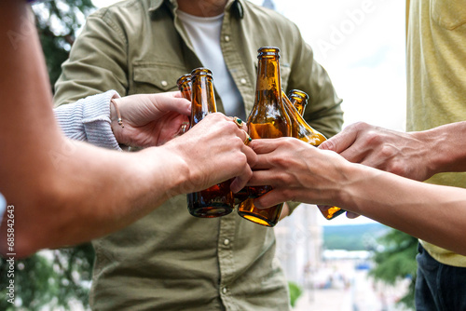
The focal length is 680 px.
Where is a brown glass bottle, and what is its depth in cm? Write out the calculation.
Pixel: (266, 127)
Opposite edges: (260, 223), (271, 47)
Span in pixels = √((271 − 260)² + (223 − 47)²) = 176 px
True span ≈ 22.5 cm
Distance = focal length × true span ÷ span in pixels = 680 × 22.5 ÷ 176 = 86.9 cm
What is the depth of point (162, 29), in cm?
105.4
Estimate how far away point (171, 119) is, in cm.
90.2
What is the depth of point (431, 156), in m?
0.859
